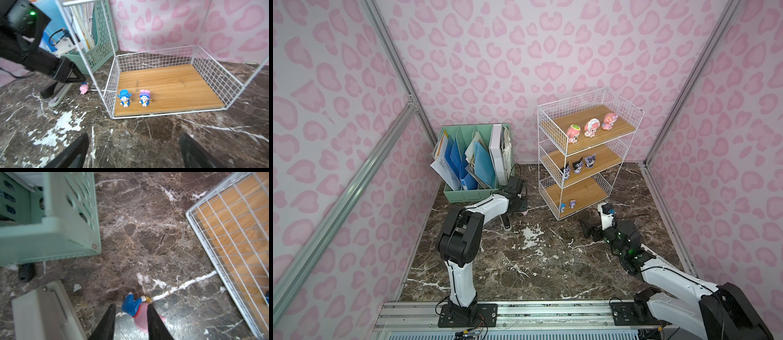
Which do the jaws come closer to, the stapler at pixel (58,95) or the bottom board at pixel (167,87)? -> the bottom board
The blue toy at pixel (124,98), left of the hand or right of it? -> left
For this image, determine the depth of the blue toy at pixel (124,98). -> 0.248 m
